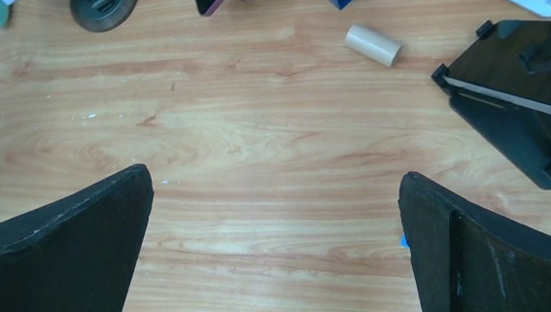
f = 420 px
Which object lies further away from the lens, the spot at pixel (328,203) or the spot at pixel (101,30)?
The spot at pixel (101,30).

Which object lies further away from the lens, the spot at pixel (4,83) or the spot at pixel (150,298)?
The spot at pixel (4,83).

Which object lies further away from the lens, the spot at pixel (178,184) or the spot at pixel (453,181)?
The spot at pixel (178,184).

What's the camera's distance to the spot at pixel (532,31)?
0.291m.

